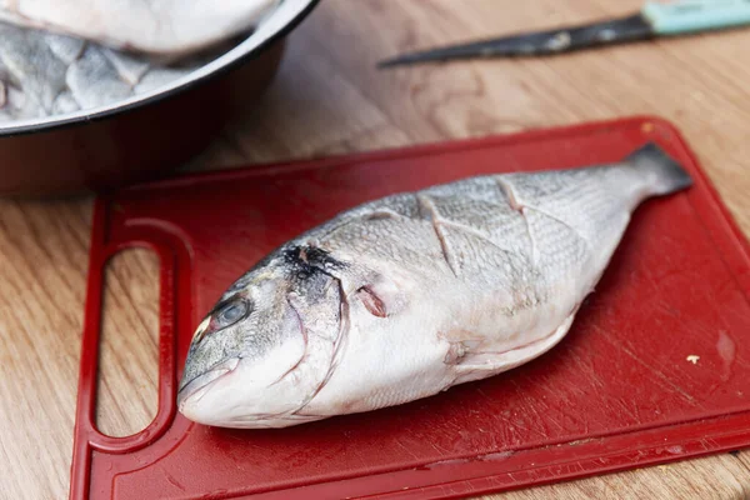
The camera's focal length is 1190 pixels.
* **breadth of the cutting board handle hole:** 0.027 m.
* **camera depth of the fish tail:** 0.609 m.
* **the cutting board handle hole longest visible dimension:** 0.088 m.
